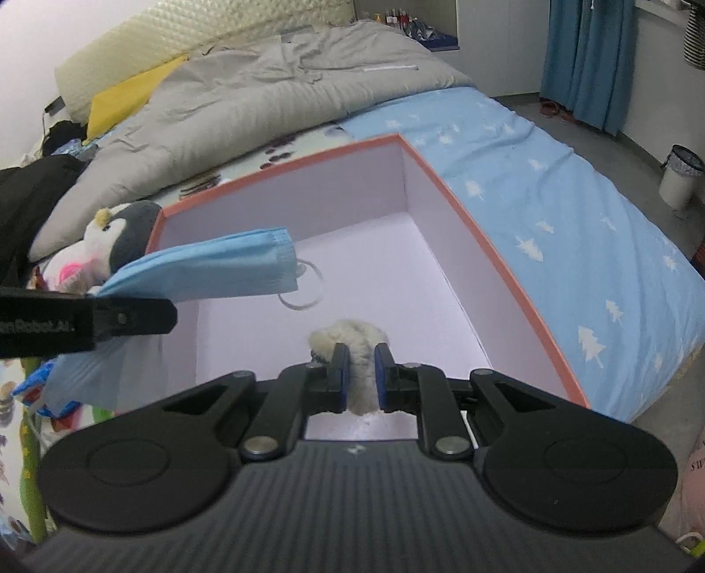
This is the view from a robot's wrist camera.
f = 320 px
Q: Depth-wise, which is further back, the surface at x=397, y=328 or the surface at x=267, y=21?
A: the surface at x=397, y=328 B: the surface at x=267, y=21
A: B: the surface at x=267, y=21
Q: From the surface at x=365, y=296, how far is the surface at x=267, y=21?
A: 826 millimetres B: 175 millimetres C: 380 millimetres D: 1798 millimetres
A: D: 1798 millimetres
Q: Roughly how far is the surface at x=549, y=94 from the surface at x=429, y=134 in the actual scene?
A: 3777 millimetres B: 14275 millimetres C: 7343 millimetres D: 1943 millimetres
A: D: 1943 millimetres
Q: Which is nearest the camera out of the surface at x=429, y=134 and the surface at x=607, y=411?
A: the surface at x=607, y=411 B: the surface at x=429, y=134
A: A: the surface at x=607, y=411
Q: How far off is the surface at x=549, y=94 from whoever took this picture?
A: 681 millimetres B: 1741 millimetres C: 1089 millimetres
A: B: 1741 millimetres
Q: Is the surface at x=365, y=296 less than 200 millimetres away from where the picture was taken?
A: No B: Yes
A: A: No
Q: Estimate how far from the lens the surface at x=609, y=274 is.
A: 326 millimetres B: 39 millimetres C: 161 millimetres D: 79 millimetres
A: A: 326 millimetres
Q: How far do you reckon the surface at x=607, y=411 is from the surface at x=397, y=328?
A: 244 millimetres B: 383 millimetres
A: A: 244 millimetres
